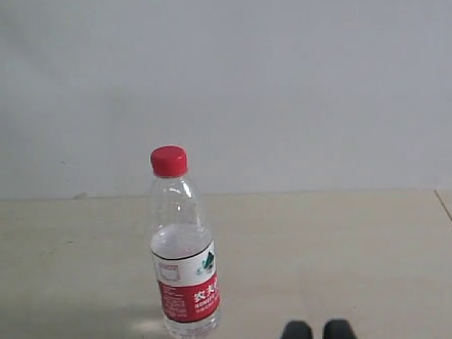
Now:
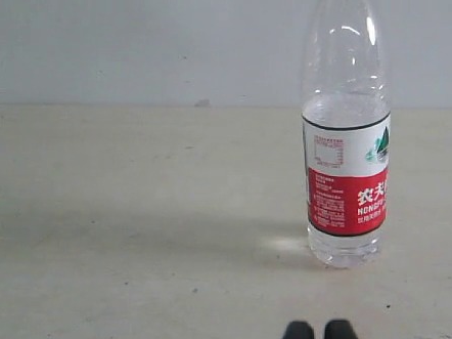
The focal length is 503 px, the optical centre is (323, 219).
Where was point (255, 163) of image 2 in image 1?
[126, 254]
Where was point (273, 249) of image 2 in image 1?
[139, 331]
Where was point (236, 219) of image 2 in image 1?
[110, 308]
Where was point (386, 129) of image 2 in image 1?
[209, 253]
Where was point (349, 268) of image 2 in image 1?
out of view
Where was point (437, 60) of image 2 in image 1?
[270, 160]
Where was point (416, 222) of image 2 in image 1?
[247, 299]
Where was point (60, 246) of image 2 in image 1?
out of view
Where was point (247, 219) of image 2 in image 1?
[120, 307]
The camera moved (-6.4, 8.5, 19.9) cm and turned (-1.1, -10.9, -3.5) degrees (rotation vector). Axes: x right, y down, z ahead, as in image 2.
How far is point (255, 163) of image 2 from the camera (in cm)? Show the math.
Match in image 1: (126, 254)
Lens distortion: small
Corrected for the turn = (126, 254) rotated by (1.1, 10.9, 3.5) degrees = (229, 234)
Parallax in y = 234 − 163 = 71 px
Pixels from centre = 234 − 219 = 15 px
Depth = (focal length × move down − pixels from centre × move ahead) ÷ parallax = (503 × 8.5 − 15 × 19.9) ÷ 71 = (4275.5 − 298.5) ÷ 71 = 3977 ÷ 71 = 56.0 cm
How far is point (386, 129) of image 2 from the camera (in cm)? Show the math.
Match in image 1: (209, 253)
Lens distortion: small
Corrected for the turn = (209, 253) rotated by (1.1, 10.9, 3.5) degrees = (305, 239)
Parallax in y = 239 − 129 = 110 px
Pixels from centre = 239 − 219 = 20 px
Depth = (focal length × move down − pixels from centre × move ahead) ÷ parallax = (503 × 8.5 − 20 × 19.9) ÷ 110 = (4275.5 − 398) ÷ 110 = 3877.5 ÷ 110 = 35.2 cm
